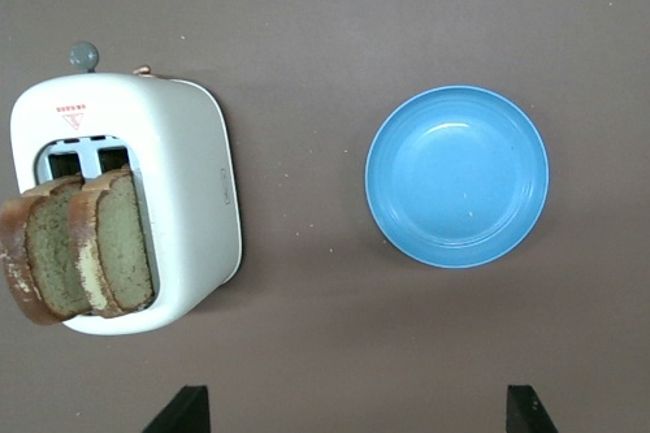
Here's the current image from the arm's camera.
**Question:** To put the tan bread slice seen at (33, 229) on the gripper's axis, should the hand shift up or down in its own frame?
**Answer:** It's up.

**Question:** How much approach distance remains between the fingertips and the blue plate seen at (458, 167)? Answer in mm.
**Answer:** Around 404 millimetres forward.

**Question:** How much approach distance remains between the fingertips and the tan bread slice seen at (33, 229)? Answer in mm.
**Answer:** Around 194 millimetres forward.

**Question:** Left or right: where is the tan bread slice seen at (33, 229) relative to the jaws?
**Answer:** I'm going with left.

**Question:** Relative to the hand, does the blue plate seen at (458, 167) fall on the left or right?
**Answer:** Should be right.

